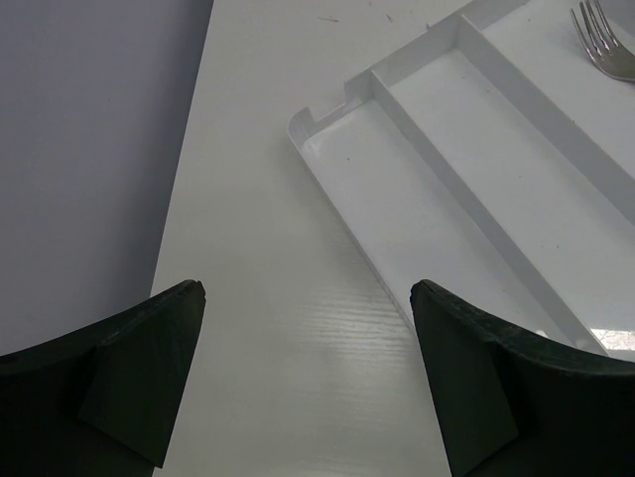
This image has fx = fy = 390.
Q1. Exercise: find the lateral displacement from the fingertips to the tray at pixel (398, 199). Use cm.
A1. Right: 6.4 centimetres

